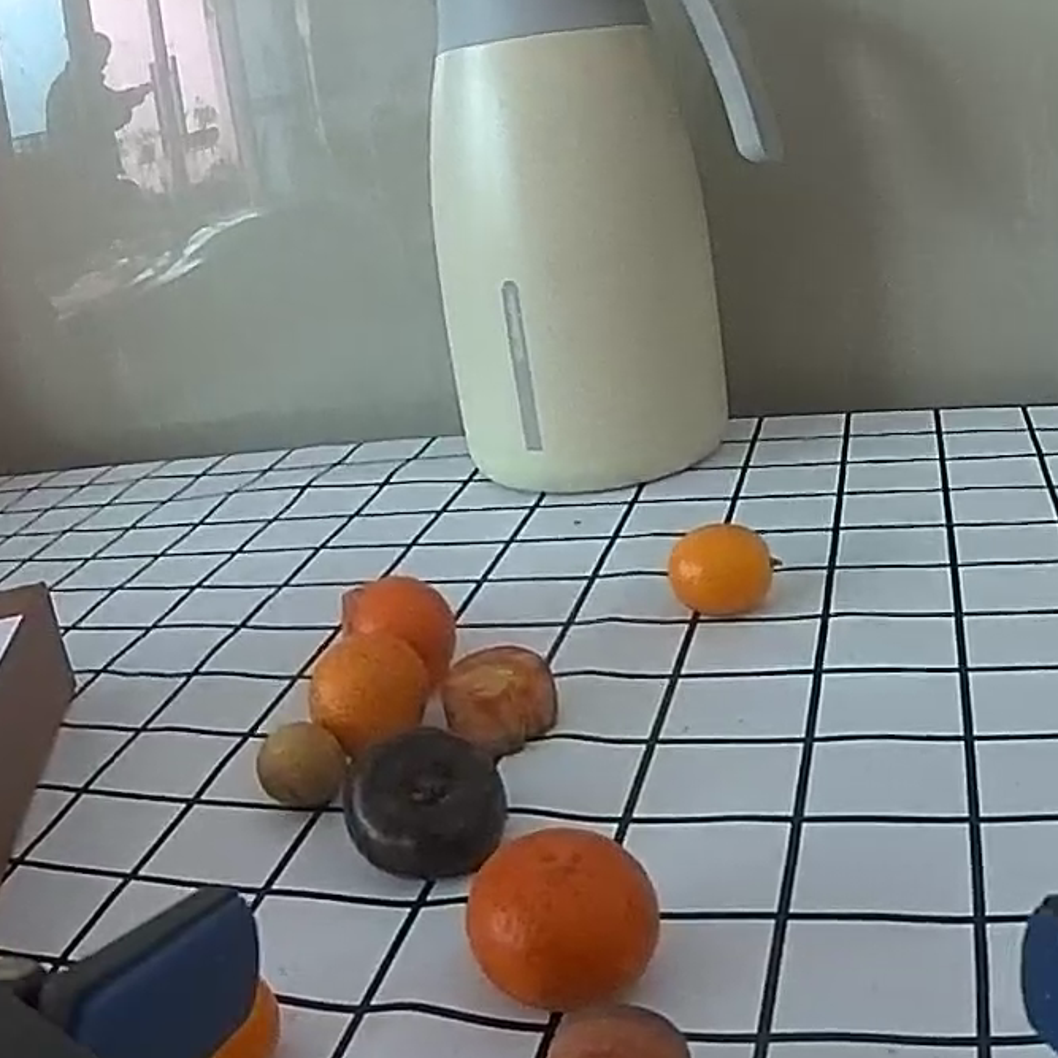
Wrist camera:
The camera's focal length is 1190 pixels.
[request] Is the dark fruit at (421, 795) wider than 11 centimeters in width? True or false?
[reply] False.
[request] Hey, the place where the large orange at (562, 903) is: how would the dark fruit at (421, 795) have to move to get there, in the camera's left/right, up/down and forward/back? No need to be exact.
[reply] 4 centimeters to the right / 1 centimeter down / 6 centimeters back.
